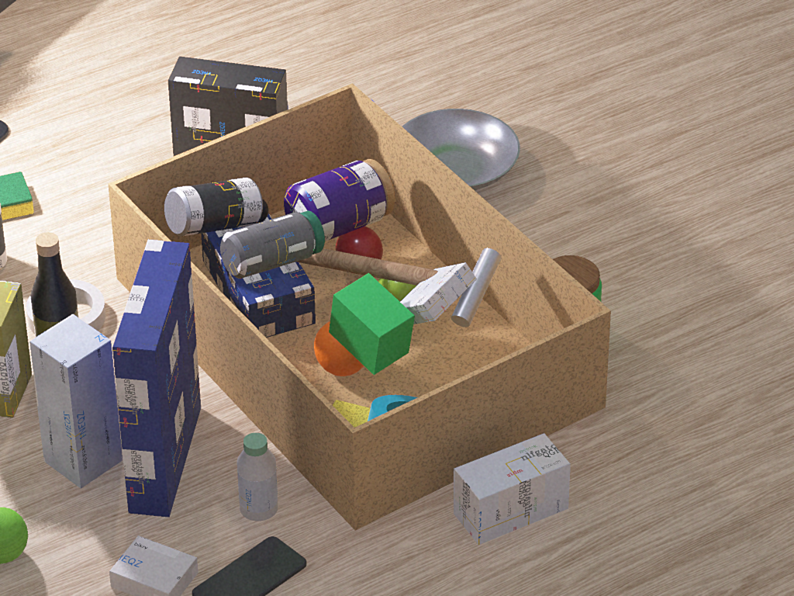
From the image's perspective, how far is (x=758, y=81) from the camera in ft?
14.197

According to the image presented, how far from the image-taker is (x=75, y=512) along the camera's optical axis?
3.638 meters

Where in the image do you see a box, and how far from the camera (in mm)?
(157, 377), 3472 mm

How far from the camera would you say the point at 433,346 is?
12.696 ft

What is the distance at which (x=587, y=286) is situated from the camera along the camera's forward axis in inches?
149.91

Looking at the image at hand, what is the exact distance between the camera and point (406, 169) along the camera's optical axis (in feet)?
13.087

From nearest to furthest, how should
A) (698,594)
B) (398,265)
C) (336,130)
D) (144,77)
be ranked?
(698,594)
(398,265)
(336,130)
(144,77)

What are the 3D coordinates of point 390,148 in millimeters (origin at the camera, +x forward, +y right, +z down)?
(4007, -9, -210)

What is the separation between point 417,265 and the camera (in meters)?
3.999

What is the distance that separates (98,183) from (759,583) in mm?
1197

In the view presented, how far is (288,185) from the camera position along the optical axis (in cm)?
407.5

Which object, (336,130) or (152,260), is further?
(336,130)

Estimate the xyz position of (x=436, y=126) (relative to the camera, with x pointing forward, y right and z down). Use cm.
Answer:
(420.7, 5.8, -25.4)

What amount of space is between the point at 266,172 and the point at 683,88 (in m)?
0.695

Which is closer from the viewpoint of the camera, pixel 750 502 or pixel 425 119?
pixel 750 502

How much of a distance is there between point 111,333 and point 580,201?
0.714 meters

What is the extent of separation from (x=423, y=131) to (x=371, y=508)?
788mm

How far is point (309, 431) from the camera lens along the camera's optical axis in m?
3.611
